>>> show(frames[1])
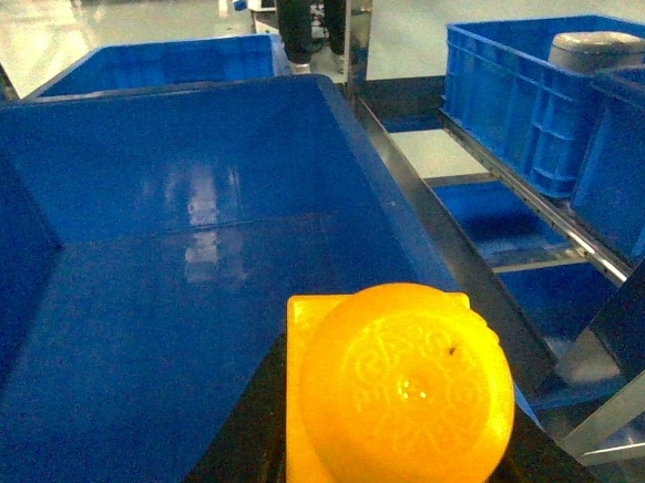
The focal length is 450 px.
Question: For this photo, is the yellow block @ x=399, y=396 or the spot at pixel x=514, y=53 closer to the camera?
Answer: yellow block @ x=399, y=396

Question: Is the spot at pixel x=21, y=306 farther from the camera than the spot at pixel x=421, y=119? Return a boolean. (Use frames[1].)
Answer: False

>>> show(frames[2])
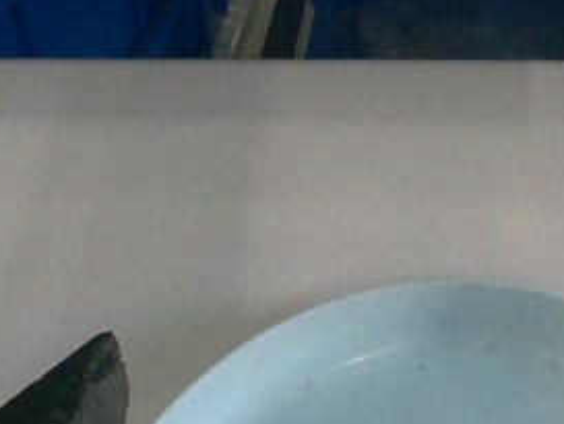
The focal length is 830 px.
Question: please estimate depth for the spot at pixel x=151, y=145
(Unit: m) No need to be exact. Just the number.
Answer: 0.30

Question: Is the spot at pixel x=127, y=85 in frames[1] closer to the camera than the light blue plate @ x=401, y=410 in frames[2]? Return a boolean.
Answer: False

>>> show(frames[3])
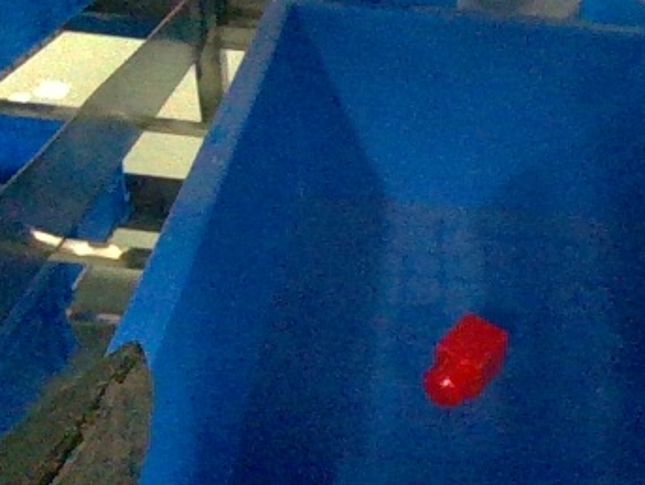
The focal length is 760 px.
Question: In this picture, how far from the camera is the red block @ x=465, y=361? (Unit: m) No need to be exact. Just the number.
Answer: 0.46

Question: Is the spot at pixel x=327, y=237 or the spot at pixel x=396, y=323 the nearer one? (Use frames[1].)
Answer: spot at pixel x=396, y=323

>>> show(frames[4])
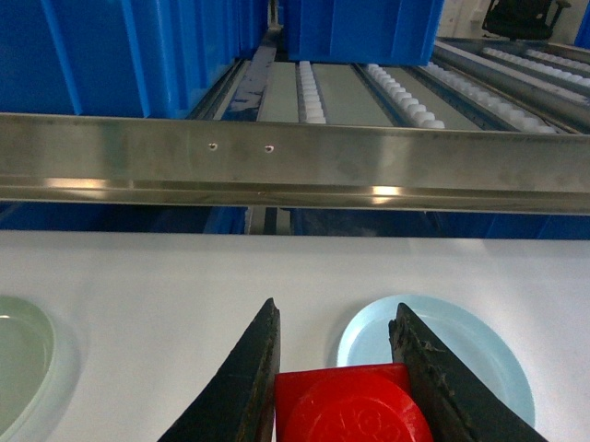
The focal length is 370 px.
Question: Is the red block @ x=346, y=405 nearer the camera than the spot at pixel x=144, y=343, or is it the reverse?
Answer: red block @ x=346, y=405

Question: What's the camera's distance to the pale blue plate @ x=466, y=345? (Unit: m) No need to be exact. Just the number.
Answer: 0.40

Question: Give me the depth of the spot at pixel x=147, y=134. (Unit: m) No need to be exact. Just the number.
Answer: 0.36

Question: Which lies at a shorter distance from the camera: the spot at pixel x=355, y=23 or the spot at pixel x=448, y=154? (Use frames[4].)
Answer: spot at pixel x=448, y=154

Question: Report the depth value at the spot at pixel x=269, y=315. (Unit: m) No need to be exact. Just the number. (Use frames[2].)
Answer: 0.25

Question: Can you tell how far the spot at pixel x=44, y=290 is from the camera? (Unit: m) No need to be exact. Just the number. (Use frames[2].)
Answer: 0.27

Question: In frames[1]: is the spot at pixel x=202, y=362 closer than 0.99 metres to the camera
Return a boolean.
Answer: True

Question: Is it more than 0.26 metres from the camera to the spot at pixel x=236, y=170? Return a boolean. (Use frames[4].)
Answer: True

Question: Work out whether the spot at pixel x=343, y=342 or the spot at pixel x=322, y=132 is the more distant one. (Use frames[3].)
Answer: spot at pixel x=322, y=132

